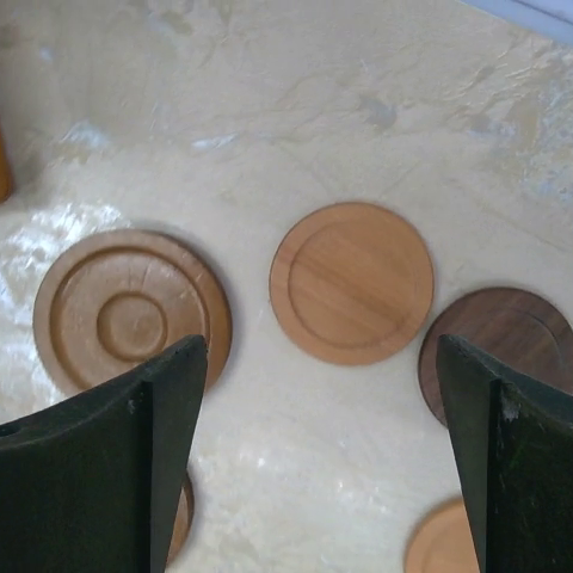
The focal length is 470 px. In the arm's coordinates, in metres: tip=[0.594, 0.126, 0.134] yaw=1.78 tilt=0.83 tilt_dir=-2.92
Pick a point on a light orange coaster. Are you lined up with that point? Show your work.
Light orange coaster: pixel (439, 548)
Where the gripper would land if it went straight down: (325, 308)
Offset right in the image ≈ 0.067 m
Offset up in the image ≈ -0.143 m
Image right, in the arm's axes = (cos(yaw), sin(yaw)) = (cos(1.78), sin(1.78)) = (-0.208, 0.978)
Image up, in the arm's axes = (-sin(yaw), cos(yaw)) = (-0.978, -0.208)
Move = offset right · image right + offset up · image up = 0.067 · (-0.208, 0.978) + (-0.143) · (-0.978, -0.208) = (0.126, 0.095) m
Target = tip + move = (0.594, 0.126) + (0.126, 0.095) = (0.720, 0.221) m
Length of the move = √(0.126² + 0.095²) = 0.158 m
Lined up (within 0.02 m)? 0.158 ≥ 0.02, so no
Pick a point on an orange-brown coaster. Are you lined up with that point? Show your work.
Orange-brown coaster: pixel (352, 269)
Where the gripper would land if it went straight down: (325, 308)
Offset right in the image ≈ 0.015 m
Offset up in the image ≈ 0.021 m
Image right, in the arm's axes = (cos(yaw), sin(yaw)) = (cos(1.78), sin(1.78)) = (-0.208, 0.978)
Image up, in the arm's axes = (-sin(yaw), cos(yaw)) = (-0.978, -0.208)
Move = offset right · image right + offset up · image up = 0.015 · (-0.208, 0.978) + 0.021 · (-0.978, -0.208) = (-0.024, 0.010) m
Target = tip + move = (0.594, 0.126) + (-0.024, 0.010) = (0.570, 0.136) m
Length of the move = √((-0.024)² + 0.010²) = 0.026 m
Lined up (within 0.02 m)? 0.026 ≥ 0.02, so no
